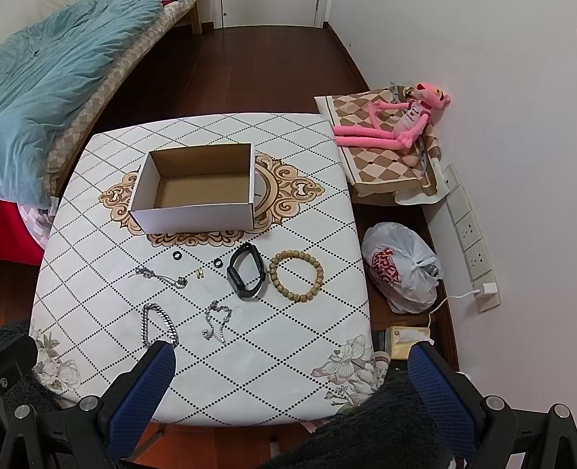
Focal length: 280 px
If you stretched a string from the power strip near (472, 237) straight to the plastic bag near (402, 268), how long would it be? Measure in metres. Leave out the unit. 0.23
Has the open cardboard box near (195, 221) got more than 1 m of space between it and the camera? no
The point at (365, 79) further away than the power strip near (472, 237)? yes
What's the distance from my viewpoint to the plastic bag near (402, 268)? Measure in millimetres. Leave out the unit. 702
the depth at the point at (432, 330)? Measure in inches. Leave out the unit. 31
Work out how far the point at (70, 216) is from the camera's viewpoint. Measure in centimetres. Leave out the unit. 42
